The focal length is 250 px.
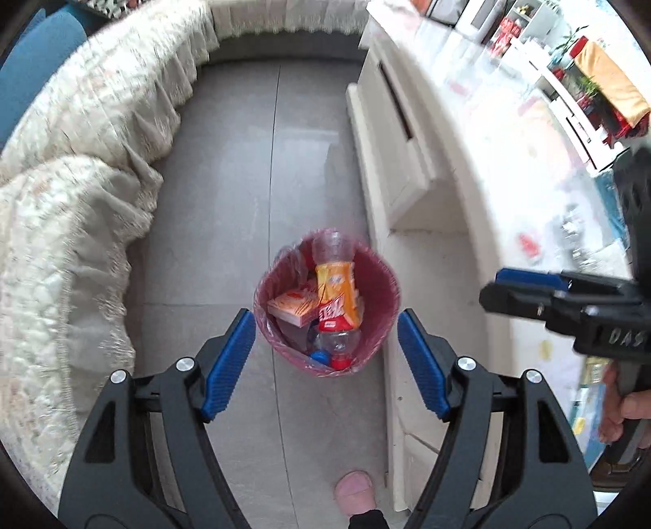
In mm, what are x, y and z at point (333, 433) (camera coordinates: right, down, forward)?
(16, 452, 513)

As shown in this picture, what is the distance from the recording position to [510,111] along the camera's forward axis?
347mm

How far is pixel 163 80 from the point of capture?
38.0cm

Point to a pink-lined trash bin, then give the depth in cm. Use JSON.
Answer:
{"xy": [389, 285], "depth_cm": 41.9}

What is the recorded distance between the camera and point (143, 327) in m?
0.51

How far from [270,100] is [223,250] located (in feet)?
1.98

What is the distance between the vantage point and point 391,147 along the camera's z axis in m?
0.54

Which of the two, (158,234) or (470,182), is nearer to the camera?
(470,182)

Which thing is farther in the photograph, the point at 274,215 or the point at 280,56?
the point at 280,56

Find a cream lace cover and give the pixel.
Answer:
(81,204)

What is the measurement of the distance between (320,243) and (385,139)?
352 mm

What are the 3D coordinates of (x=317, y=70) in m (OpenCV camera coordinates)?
(-0.043, -0.830, 0.914)

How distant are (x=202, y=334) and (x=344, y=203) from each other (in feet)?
1.72

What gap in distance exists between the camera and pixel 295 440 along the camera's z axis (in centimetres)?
49.3

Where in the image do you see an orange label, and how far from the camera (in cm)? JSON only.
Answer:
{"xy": [338, 289], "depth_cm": 36.1}

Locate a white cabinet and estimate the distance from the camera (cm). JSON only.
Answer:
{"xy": [407, 171], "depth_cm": 46.4}

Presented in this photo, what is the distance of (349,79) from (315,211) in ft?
2.35

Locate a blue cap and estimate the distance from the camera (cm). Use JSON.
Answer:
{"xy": [320, 358], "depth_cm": 37.1}

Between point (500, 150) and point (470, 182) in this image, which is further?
point (500, 150)

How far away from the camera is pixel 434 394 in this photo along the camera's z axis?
68 millimetres

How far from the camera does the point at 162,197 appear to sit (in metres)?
0.62

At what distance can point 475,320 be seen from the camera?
1.865 ft

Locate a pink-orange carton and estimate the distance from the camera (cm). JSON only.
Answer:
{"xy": [291, 307], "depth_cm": 42.5}
